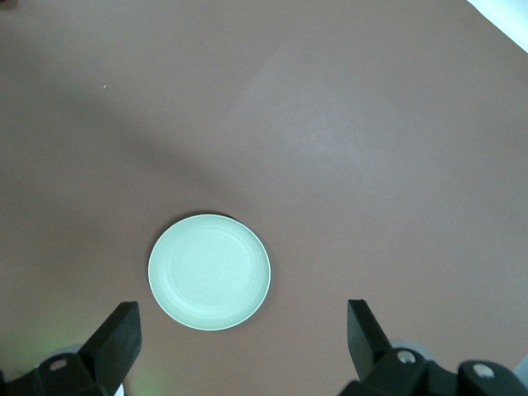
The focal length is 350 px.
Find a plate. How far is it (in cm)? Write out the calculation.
Position in the image: (209, 271)
Endpoints: (148, 272), (270, 272)
Size in the image = 270 - 148 = 122 px
Real size ≈ 22.3 cm
Depth = focal length * real size / size in the image = 350 * 22.3 / 122 = 64.0 cm
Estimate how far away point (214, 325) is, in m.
0.66
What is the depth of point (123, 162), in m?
0.64
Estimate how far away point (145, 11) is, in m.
0.60
